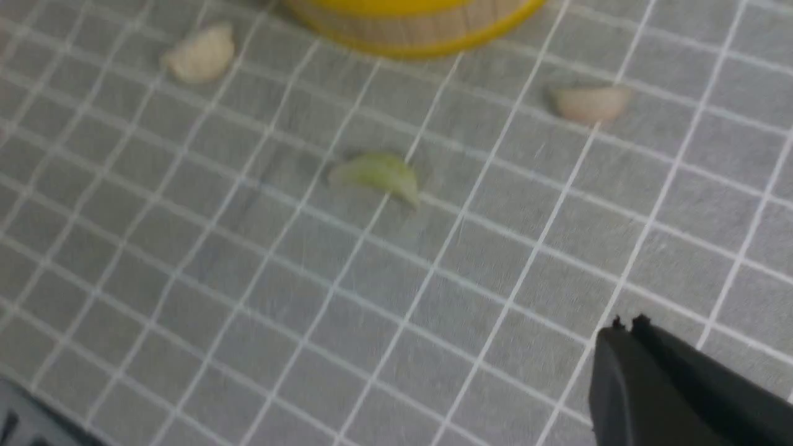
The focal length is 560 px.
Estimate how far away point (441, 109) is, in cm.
36.0
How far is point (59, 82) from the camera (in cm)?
41.6
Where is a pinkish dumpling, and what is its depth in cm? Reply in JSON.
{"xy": [589, 100], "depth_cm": 33.3}
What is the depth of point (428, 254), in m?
0.338
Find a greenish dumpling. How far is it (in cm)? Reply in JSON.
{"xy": [377, 177], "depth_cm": 33.8}
